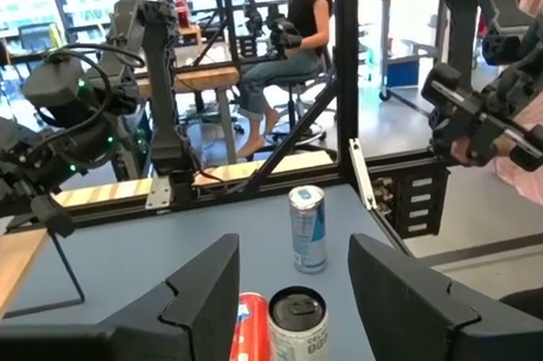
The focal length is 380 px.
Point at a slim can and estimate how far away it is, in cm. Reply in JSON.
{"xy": [308, 194], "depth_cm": 55.6}
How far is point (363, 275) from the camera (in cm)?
9.4
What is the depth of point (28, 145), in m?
0.419
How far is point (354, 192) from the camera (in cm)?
78.7
